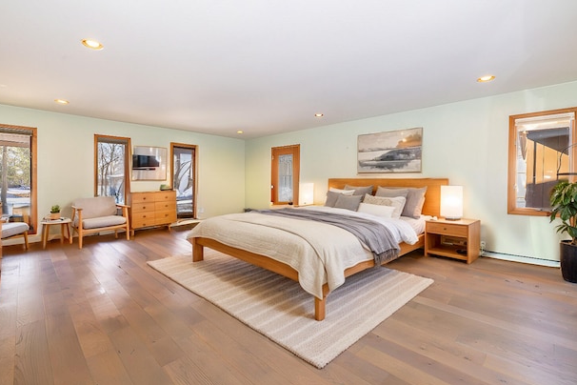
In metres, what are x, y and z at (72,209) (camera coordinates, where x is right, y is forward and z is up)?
(-3.91, 4.83, -0.30)

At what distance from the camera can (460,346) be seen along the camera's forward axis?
1901 mm

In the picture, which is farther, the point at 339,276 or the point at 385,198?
the point at 385,198

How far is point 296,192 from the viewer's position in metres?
6.57

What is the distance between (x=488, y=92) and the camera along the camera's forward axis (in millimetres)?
3712

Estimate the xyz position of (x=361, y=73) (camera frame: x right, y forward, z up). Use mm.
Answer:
(808, 3021, 1322)

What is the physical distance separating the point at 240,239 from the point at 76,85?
283cm

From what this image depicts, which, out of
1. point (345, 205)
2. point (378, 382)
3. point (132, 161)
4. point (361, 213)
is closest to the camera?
point (378, 382)

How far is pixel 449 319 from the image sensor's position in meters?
2.25

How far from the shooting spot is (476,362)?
5.72 feet

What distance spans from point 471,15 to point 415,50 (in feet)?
1.74

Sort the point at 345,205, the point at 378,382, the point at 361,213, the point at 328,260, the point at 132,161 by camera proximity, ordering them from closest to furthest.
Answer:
the point at 378,382
the point at 328,260
the point at 361,213
the point at 345,205
the point at 132,161

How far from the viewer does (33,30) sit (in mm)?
2085

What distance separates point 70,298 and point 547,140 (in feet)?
19.1

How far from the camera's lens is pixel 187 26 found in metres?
2.06

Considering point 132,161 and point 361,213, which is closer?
point 361,213

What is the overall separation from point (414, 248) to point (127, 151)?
18.7ft

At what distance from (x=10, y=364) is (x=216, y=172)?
5.67 meters

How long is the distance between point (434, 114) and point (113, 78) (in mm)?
4550

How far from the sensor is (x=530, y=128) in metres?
3.71

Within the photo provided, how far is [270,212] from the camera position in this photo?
159 inches

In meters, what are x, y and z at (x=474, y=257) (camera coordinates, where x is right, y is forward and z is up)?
(2.56, 3.81, -0.90)

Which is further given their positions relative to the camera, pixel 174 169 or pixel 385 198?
pixel 174 169
